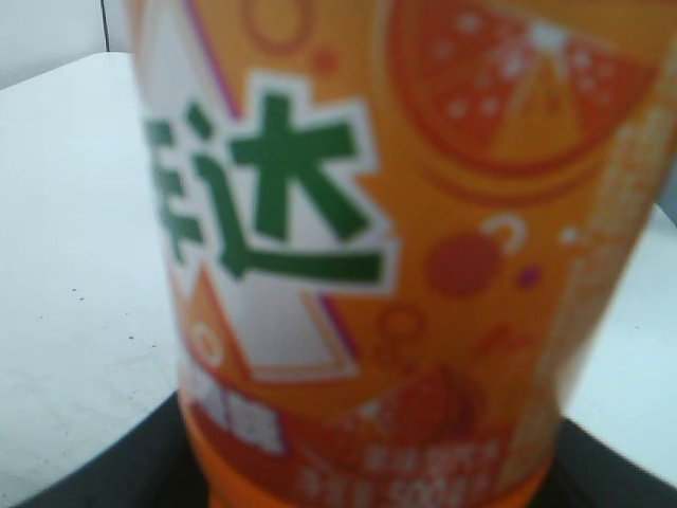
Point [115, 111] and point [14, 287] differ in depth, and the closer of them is point [14, 287].
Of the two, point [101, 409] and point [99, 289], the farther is point [99, 289].
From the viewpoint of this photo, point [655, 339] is 0.253 meters away.
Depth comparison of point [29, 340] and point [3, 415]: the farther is point [29, 340].
